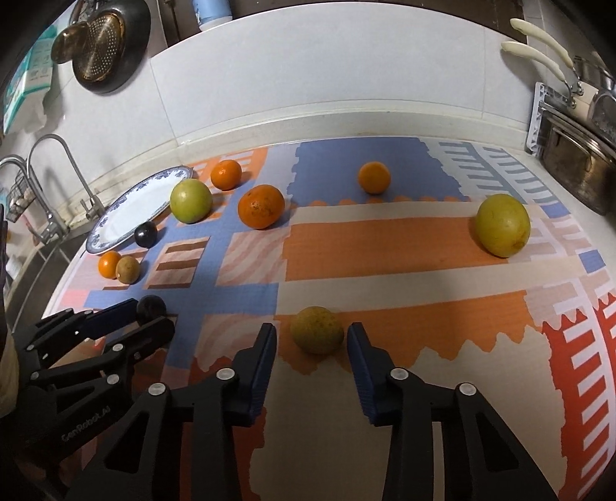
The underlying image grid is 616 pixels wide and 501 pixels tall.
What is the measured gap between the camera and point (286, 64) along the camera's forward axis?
0.27m

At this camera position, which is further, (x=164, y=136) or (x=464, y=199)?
(x=164, y=136)

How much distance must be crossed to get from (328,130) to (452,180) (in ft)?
0.70

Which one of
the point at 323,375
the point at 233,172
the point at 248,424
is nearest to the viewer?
the point at 248,424

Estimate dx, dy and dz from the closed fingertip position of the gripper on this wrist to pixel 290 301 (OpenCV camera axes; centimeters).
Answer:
(-1.5, -1.3, 2.2)

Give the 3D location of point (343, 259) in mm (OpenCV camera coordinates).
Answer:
(23, -4, 169)

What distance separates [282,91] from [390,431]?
426 mm

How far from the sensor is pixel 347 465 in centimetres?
8.2

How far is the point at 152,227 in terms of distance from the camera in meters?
0.21

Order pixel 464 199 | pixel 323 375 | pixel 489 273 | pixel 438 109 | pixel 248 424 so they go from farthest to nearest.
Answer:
pixel 438 109 > pixel 464 199 > pixel 489 273 > pixel 323 375 > pixel 248 424

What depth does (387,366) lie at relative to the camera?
8.2cm

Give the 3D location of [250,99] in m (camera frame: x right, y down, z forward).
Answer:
(-0.100, -0.273, 0.312)

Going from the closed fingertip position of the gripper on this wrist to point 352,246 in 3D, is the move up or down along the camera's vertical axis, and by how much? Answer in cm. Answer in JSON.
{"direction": "up", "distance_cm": 5.1}

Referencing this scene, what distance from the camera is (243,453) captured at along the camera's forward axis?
90 mm

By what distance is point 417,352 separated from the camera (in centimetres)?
11.7

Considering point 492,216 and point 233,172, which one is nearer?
point 492,216

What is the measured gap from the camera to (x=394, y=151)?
284 mm

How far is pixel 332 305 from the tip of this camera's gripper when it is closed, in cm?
2.3

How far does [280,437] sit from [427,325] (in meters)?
0.10

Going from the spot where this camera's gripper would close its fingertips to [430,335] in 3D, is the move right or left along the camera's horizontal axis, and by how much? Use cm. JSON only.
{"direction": "right", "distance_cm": 6.8}

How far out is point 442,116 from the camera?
11.70 inches

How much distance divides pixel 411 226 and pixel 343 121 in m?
0.25

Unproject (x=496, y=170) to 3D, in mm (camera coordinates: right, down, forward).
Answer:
(260, -133, 239)

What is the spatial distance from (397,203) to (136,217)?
0.35 metres

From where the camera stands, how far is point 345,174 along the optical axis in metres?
0.25

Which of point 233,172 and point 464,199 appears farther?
point 233,172

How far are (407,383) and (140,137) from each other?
554 mm
